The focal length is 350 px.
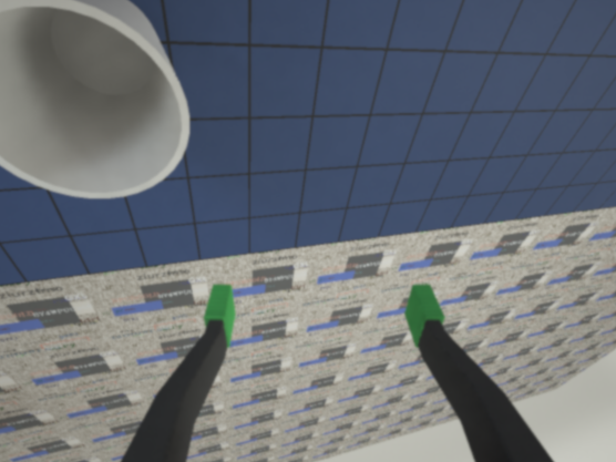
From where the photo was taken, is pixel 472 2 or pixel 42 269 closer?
pixel 472 2

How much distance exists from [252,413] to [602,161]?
8.104 ft

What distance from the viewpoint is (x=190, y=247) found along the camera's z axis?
282mm

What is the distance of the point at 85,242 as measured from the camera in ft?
0.819

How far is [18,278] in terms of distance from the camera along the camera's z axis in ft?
0.836

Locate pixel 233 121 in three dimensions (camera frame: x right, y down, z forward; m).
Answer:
(-0.048, -0.069, 0.219)

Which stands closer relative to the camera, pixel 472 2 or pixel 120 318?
pixel 472 2

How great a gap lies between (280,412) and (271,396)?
36.0cm

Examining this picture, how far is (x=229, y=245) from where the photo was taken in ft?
0.963

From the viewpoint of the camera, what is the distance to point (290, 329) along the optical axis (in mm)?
1697

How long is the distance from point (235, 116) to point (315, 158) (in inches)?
2.65

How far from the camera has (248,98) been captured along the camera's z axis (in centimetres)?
21.2

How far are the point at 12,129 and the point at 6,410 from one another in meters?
2.003

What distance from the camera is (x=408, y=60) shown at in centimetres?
22.5

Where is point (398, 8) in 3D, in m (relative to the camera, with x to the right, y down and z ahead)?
(0.052, -0.128, 0.202)

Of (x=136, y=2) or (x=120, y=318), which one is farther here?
(x=120, y=318)

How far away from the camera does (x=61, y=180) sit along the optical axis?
139mm
